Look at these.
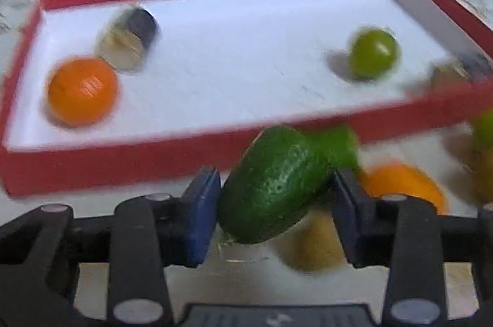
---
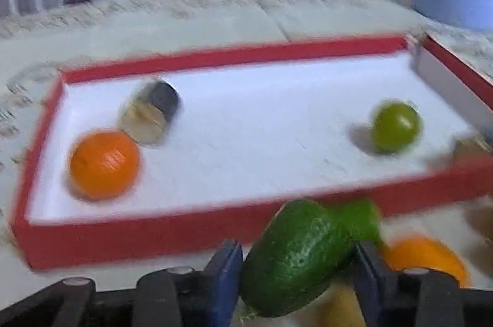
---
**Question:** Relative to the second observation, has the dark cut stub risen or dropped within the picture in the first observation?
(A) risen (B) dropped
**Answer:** (A)

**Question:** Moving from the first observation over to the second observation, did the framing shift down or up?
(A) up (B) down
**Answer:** (A)

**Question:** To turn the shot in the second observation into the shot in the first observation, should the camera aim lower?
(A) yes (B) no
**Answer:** (A)

